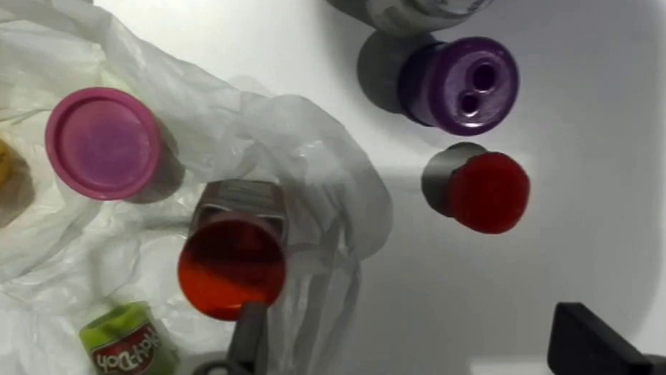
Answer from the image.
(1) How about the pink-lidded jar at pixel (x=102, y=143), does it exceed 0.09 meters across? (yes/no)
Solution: No.
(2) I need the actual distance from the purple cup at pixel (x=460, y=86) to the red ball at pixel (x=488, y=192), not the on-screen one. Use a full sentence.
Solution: The distance from the purple cup at pixel (x=460, y=86) to the red ball at pixel (x=488, y=192) is 0.066 meters.
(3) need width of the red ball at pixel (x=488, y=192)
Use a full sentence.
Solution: Width-wise, the red ball at pixel (x=488, y=192) comes in at 0.043 meters.
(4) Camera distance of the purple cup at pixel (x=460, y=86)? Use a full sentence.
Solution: The purple cup at pixel (x=460, y=86) is at a depth of 0.248 meters.
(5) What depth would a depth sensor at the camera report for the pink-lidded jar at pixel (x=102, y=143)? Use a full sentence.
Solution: The range from the camera to the pink-lidded jar at pixel (x=102, y=143) is 0.245 meters.
